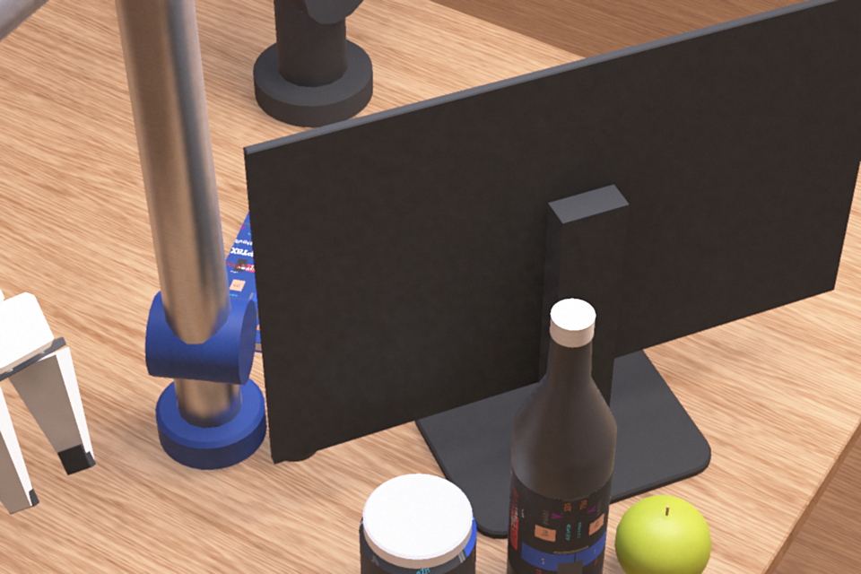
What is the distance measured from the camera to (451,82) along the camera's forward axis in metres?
1.961

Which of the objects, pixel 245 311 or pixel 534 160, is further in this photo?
pixel 245 311

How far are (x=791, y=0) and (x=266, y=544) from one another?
2.147 m

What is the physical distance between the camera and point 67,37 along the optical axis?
2020 millimetres

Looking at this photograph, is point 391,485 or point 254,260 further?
point 391,485

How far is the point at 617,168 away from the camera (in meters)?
1.401

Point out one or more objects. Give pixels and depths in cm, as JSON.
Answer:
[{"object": "bottle", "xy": [562, 458], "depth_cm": 132.6}, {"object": "monitor", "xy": [541, 213], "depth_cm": 140.0}]

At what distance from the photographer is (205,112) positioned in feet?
4.407

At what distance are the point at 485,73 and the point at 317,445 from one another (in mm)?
629

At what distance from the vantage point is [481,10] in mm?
3350

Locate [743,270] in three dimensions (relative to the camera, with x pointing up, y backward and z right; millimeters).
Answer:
(14, -1542, 260)

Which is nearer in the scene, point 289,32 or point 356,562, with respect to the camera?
point 356,562

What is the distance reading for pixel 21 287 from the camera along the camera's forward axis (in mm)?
1734

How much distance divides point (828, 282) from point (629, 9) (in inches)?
71.75

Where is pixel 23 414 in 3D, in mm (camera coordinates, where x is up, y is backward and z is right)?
(-111, -1617, -354)

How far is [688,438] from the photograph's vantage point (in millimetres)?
1583

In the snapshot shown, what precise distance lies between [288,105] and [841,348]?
1.988 ft

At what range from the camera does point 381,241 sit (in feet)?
4.436
